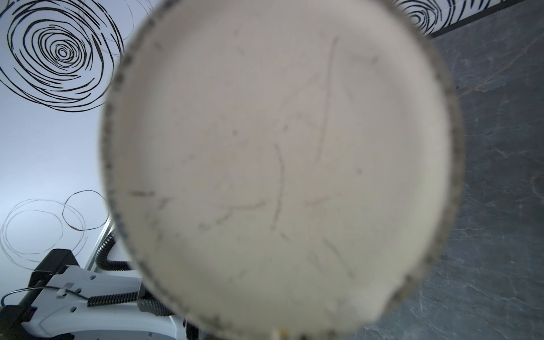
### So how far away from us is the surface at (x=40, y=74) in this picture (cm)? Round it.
52 centimeters or so.

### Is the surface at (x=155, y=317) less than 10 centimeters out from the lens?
no

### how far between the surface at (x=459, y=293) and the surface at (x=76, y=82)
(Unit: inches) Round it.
Looks like 35 inches.

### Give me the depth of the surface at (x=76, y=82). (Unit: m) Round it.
0.55 meters or so.

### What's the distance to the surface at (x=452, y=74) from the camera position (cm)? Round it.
The surface at (x=452, y=74) sits about 28 centimeters away.

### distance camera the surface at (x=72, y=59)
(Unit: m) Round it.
0.54 meters, roughly.

